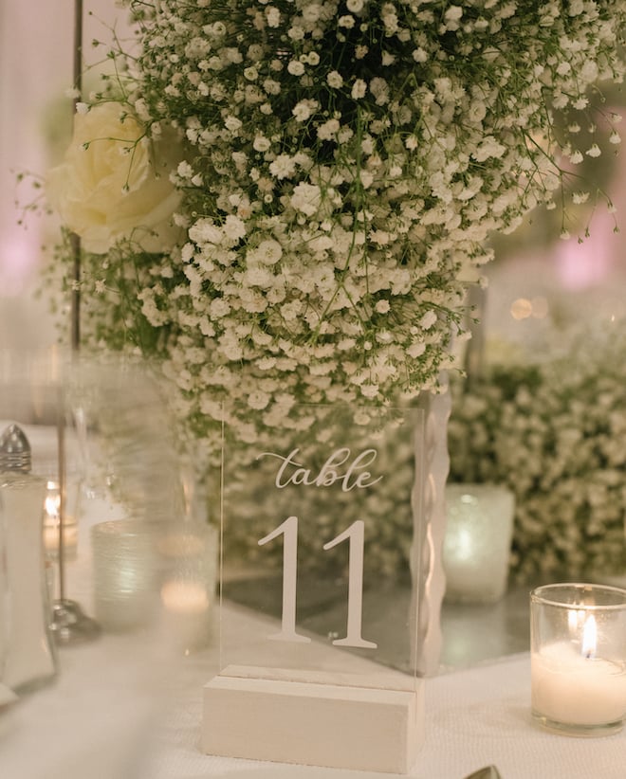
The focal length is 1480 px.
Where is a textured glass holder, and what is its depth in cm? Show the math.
Position in the image: (477, 542)
Edges: (473, 602), (481, 484)
Apparent size = √((481 - 473)² + (602 - 484)²) = 118 px
Actual size ≈ 9.2 cm
Depth = focal length · actual size / apparent size = 1480 · 9.2 / 118 = 115.4 cm
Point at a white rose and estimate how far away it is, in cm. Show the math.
Position in the image: (115, 184)
Edges: (84, 114), (145, 250)
Apparent size = √((145 - 84)² + (250 - 114)²) = 149 px
Actual size ≈ 9.0 cm
Depth = focal length · actual size / apparent size = 1480 · 9.0 / 149 = 89.4 cm
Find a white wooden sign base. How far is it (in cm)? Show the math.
Position in the image: (312, 720)
Edges: (204, 709), (422, 732)
Apparent size = √((422 - 204)² + (732 - 709)²) = 219 px
Actual size ≈ 12.4 cm
Depth = focal length · actual size / apparent size = 1480 · 12.4 / 219 = 83.8 cm
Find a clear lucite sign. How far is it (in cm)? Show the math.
Position in the image: (325, 548)
Edges: (314, 673), (337, 406)
Apparent size = √((337 - 314)² + (673 - 406)²) = 268 px
Actual size ≈ 15.6 cm
Depth = focal length · actual size / apparent size = 1480 · 15.6 / 268 = 86.1 cm
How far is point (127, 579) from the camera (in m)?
0.923
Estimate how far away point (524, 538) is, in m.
1.320
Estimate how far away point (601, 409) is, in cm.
130.5
